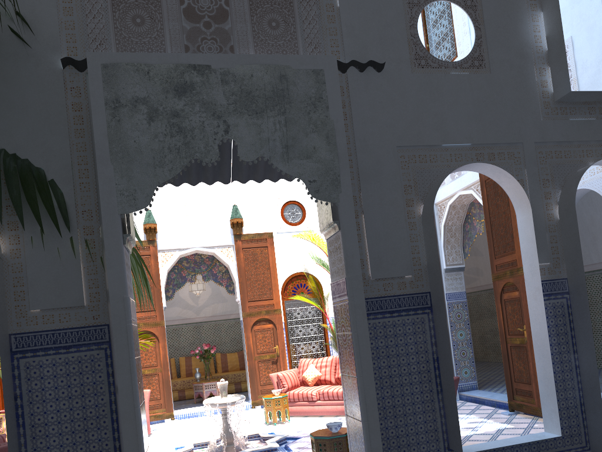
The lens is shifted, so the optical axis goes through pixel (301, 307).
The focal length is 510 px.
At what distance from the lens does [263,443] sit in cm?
509

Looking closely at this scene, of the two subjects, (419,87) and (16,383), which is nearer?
(16,383)

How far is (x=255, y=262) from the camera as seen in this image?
7.47 metres

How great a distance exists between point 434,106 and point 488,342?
280 inches

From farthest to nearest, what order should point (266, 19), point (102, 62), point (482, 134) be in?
point (482, 134), point (266, 19), point (102, 62)

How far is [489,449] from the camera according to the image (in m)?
3.09

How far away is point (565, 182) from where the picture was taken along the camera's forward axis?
11.0 ft

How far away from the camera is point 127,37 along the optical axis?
2.78 m

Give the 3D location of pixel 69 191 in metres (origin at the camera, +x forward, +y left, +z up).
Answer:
(2.66, 1.19, 0.60)

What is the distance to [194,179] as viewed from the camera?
3.48 meters

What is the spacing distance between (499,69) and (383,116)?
2.88ft

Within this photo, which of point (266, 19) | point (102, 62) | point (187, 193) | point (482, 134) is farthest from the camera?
point (187, 193)

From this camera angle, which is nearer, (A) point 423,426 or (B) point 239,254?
(A) point 423,426

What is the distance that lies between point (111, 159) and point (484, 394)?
4864 mm

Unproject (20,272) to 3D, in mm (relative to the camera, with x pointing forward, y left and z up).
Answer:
(2586, 1407, 174)

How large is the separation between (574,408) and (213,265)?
5.51 meters

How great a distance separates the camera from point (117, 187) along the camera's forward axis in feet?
8.01

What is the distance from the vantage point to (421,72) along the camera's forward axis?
316 cm

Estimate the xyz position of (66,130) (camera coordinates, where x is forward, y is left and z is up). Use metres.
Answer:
(2.67, 1.22, 0.92)

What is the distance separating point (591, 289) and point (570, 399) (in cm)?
445

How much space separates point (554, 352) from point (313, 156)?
6.38ft

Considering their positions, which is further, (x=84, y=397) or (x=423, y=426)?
(x=423, y=426)

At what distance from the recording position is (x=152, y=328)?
23.2 ft
